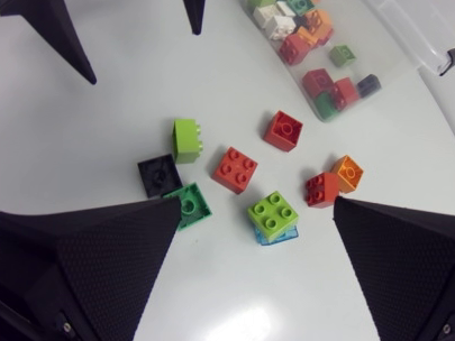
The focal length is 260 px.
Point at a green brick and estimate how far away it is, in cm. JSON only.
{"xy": [272, 213], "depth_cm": 20.7}
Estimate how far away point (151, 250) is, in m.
0.07
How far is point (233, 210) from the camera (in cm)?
23.5
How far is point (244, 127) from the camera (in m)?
0.28
